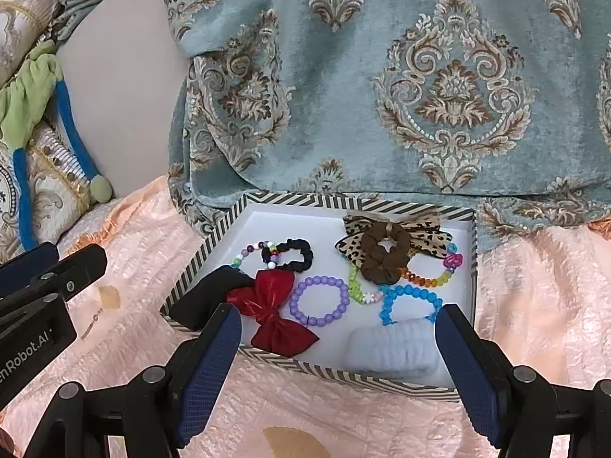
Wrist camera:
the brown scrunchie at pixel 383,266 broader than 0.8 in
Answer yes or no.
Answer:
yes
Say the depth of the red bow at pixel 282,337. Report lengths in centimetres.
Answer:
30.6 cm
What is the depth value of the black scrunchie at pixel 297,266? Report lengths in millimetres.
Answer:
380 mm
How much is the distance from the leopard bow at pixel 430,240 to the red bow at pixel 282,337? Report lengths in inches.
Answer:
7.8 in
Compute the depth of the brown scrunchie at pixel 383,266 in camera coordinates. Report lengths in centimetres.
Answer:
34.1 cm
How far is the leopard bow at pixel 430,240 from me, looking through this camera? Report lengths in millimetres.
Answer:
366 mm
